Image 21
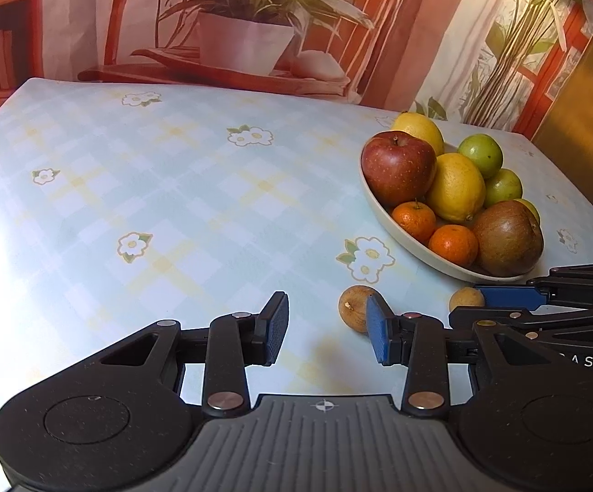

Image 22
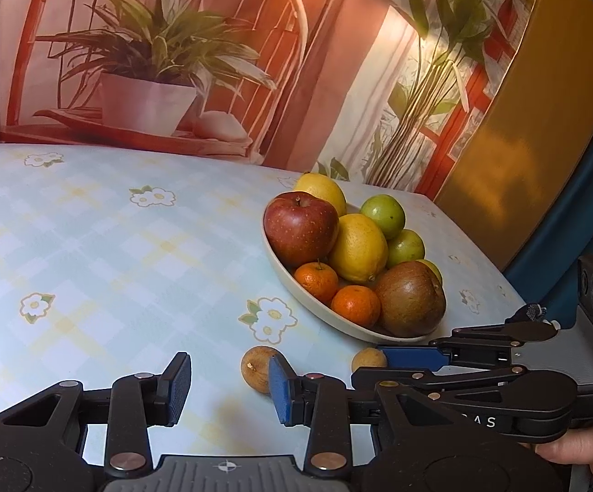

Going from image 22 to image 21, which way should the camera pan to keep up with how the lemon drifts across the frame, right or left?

Right.

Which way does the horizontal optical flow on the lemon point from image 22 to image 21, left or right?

Right.

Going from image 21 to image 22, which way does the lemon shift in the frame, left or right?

Left.

